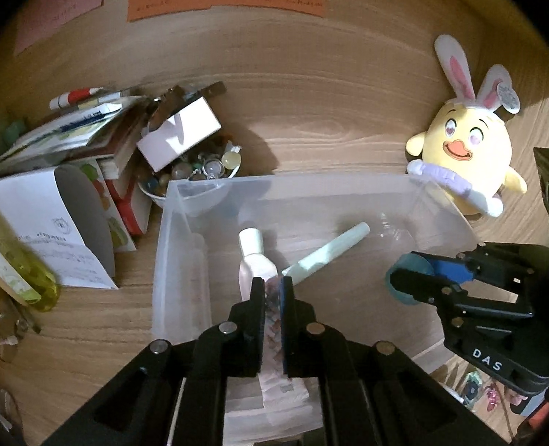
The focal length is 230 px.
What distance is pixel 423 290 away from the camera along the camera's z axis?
0.387 feet

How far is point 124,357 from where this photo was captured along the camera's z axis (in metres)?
0.127

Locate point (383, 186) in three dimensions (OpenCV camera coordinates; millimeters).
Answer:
(104, -35, 196)

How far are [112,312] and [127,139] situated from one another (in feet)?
0.497

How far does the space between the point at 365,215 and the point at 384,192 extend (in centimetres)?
3.4

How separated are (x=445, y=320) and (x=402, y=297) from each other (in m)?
0.056

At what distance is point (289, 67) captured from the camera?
210mm

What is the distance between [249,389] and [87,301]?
171 mm

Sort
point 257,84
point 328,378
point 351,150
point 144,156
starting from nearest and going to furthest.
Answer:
1. point 328,378
2. point 144,156
3. point 257,84
4. point 351,150

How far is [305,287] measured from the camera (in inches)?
7.41

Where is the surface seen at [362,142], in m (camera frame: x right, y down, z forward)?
(0.133, -0.123, 0.308)

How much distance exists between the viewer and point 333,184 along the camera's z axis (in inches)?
7.16

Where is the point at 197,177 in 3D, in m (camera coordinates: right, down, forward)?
(-0.068, -0.040, 0.188)

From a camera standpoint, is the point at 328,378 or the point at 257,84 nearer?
the point at 328,378

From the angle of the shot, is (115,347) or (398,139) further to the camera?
(398,139)

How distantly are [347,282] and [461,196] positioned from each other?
194 mm

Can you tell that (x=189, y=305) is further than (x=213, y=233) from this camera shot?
No

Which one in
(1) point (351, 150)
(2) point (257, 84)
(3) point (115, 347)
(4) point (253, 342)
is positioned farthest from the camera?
(1) point (351, 150)

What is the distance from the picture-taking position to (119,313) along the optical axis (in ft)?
0.501

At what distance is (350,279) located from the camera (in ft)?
0.644

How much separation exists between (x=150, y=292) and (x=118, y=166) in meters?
0.111

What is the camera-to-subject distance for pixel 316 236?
22.5cm

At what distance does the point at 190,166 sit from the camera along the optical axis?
0.617ft
